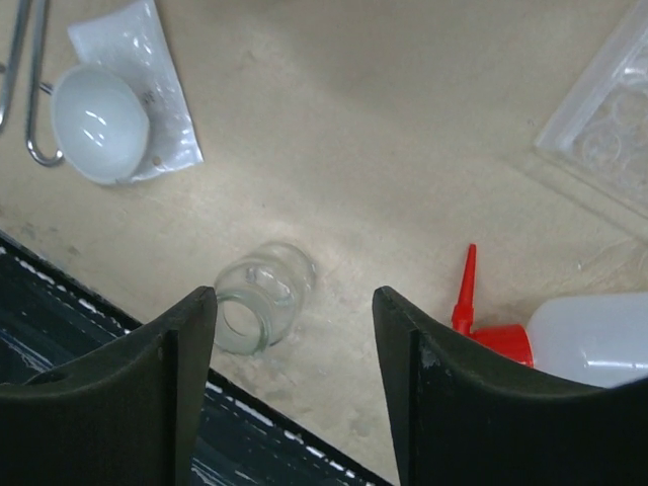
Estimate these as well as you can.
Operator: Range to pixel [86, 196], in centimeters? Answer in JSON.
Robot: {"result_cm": 27.3}
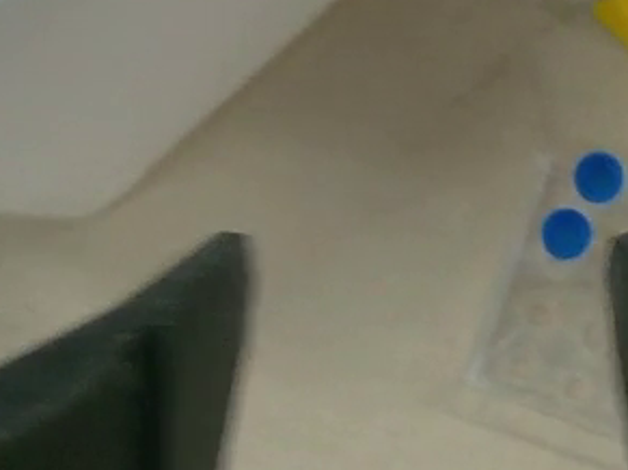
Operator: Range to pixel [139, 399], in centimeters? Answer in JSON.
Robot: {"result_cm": 10.0}
